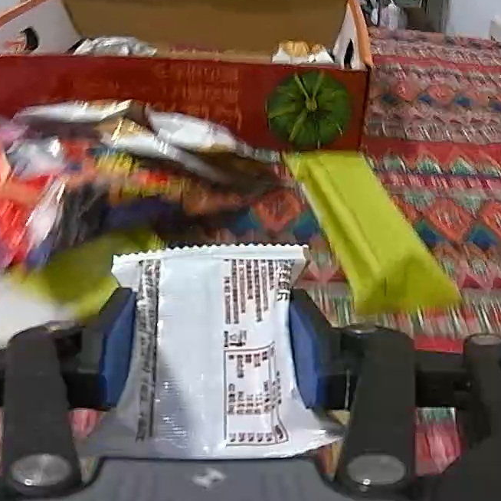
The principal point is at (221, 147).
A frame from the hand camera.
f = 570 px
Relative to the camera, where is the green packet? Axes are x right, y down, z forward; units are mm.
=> (82, 32, 287)
